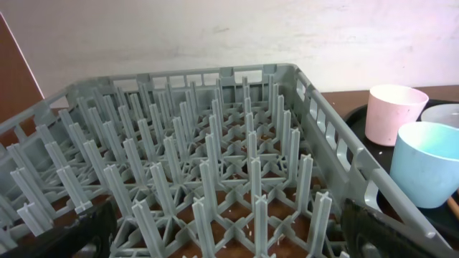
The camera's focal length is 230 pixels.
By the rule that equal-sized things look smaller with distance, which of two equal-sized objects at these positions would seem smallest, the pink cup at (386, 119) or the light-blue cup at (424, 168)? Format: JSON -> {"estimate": "the pink cup"}
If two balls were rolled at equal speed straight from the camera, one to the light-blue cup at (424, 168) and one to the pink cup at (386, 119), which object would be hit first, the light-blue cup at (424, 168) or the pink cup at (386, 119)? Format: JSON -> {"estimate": "the light-blue cup"}
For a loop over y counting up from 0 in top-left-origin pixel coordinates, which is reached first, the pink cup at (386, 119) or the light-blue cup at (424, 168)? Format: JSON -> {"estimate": "the pink cup"}
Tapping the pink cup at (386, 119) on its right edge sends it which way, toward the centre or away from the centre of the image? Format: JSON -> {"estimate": "toward the centre"}
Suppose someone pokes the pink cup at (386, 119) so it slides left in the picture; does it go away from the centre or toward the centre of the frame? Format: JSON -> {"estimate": "toward the centre"}
